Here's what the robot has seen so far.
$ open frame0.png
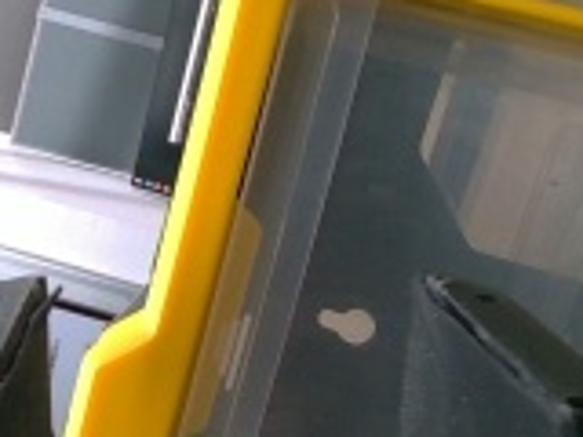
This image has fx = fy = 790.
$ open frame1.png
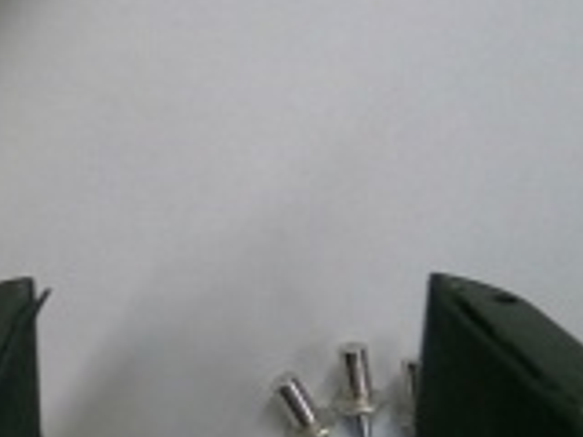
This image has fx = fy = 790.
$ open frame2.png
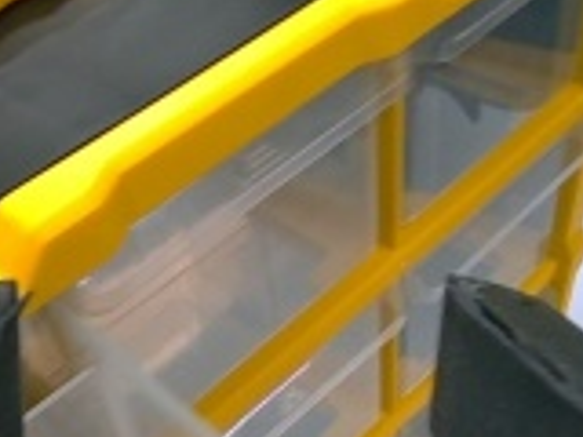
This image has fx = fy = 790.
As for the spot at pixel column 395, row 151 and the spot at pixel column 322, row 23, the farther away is the spot at pixel column 395, row 151.
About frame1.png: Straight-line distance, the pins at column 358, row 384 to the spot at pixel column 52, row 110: 0.075 m.
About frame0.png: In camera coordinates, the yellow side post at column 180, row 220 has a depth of 0.121 m.
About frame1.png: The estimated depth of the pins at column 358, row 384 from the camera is 0.137 m.
